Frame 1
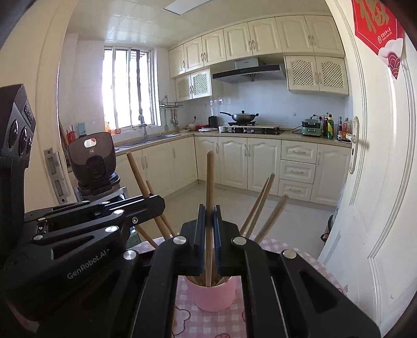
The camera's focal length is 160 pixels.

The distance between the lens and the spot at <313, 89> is 1.34 metres.
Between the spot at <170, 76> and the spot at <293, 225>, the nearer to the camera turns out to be the spot at <293, 225>.
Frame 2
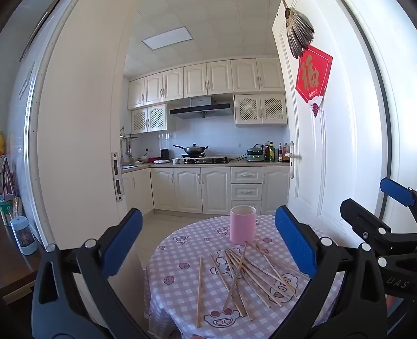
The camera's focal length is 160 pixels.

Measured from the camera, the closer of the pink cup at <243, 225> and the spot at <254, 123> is the pink cup at <243, 225>.
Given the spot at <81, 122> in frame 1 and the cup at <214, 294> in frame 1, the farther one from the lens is the spot at <81, 122> in frame 1.
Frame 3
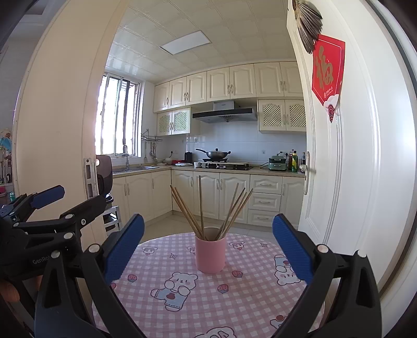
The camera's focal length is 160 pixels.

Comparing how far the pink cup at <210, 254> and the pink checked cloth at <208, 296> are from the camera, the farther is the pink cup.
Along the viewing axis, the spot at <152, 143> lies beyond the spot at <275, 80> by 1.03 metres.
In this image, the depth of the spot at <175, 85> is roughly 2.44 metres.
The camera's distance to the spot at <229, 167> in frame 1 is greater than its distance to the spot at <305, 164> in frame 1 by 0.59 metres.
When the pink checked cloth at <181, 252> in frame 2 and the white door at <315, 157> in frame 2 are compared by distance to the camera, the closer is the pink checked cloth.
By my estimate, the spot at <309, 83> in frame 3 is 0.66 metres from the camera.
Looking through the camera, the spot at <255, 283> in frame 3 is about 0.30 metres away.
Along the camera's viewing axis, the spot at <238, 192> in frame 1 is 2.09 metres out.
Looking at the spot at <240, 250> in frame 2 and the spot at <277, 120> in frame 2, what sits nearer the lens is the spot at <240, 250> in frame 2.
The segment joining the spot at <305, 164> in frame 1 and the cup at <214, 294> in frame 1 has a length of 1.64 metres.
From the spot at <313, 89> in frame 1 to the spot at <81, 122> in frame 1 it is 2.66 metres.
